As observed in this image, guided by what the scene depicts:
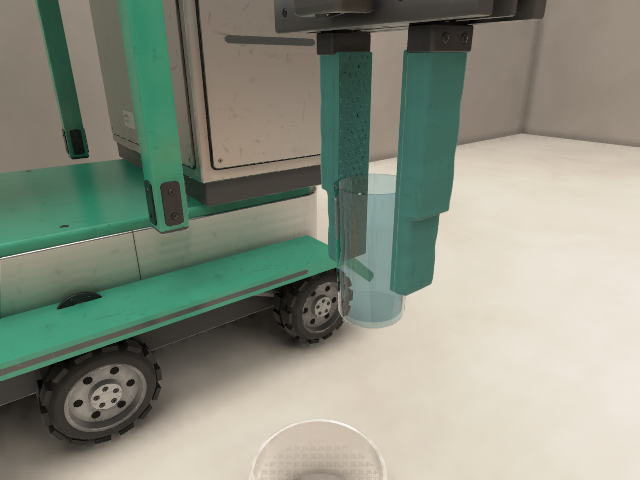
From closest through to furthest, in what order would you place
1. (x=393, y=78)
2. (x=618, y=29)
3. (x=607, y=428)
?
1. (x=607, y=428)
2. (x=393, y=78)
3. (x=618, y=29)

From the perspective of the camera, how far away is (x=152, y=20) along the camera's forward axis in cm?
36.2

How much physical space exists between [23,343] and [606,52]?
2.438 meters

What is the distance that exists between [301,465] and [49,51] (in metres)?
0.731

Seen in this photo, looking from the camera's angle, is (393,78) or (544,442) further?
(393,78)

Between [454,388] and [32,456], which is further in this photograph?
[454,388]

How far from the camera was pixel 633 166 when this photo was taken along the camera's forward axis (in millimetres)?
1623

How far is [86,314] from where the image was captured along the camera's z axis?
1.391 feet

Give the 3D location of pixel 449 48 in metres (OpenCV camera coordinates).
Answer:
(0.054, -0.080, 0.182)

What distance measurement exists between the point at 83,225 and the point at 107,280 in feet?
0.209

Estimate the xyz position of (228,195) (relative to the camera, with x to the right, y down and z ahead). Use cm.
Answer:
(-11.0, -5.3, 51.8)

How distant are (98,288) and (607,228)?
42.73 inches

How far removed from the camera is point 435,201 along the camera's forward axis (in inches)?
8.27

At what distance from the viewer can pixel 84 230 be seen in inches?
17.50

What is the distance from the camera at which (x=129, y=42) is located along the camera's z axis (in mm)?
364

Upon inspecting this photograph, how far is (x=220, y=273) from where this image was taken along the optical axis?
0.508 meters

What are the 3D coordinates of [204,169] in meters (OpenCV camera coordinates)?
(-0.130, -0.079, 0.486)

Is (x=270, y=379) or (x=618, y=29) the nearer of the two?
(x=270, y=379)

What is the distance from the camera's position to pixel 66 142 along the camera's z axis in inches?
29.96

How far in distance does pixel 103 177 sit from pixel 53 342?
33.5cm

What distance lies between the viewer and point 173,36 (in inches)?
17.82

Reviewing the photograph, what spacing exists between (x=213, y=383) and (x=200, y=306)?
149mm

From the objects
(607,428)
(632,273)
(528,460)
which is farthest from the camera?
(632,273)
